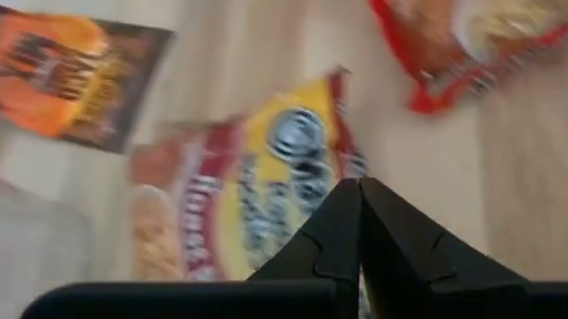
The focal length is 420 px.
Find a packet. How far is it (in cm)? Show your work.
Location: (54, 68)
Edge pixels: (30, 130), (57, 14)
Size in the image = √((57 - 30)² + (130 - 14)²) = 119 px
Physical size ≈ 7.4 cm
Distance = focal length · physical size / size in the image = 420 · 7.4 / 119 = 26.1 cm
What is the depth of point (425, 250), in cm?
6.8
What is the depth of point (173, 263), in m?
0.16
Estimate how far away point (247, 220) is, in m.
0.15
